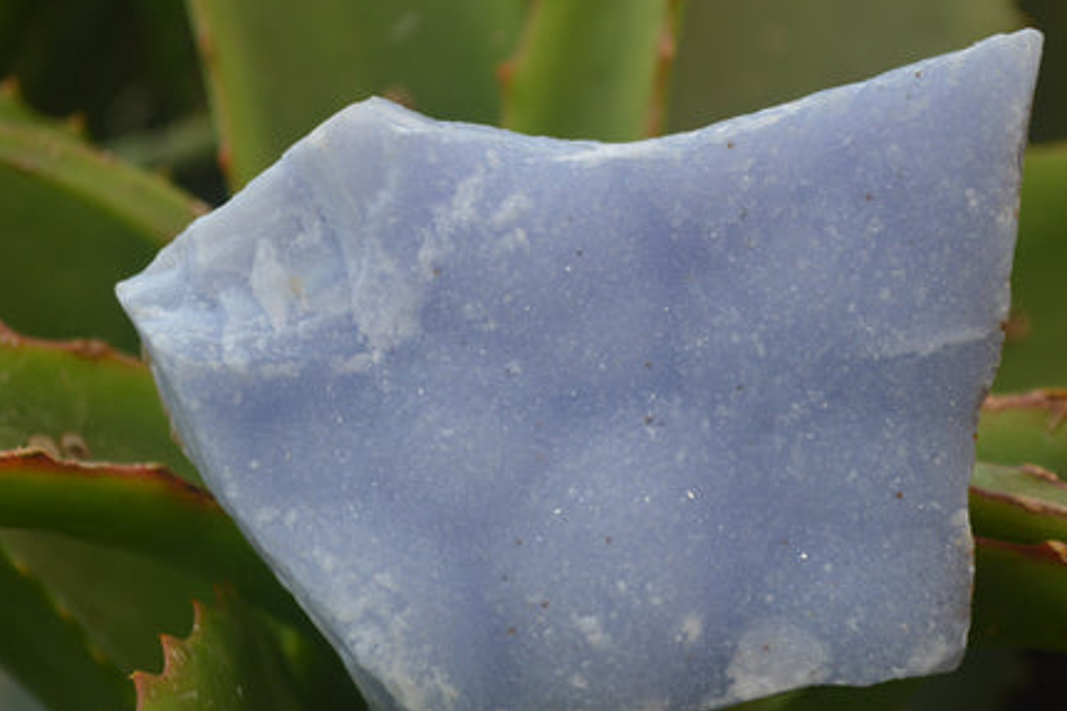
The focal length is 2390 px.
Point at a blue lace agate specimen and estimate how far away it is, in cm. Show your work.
Location: (610, 395)
Opposite edges: (194, 454), (996, 335)
Size in the image = √((996 − 194)² + (454 − 335)²) = 811 px
Real size ≈ 9.8 cm
Distance = focal length × real size / size in the image = 2390 × 9.8 / 811 = 28.9 cm
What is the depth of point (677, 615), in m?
0.289
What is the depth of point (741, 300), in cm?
28.7
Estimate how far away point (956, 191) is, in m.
0.285
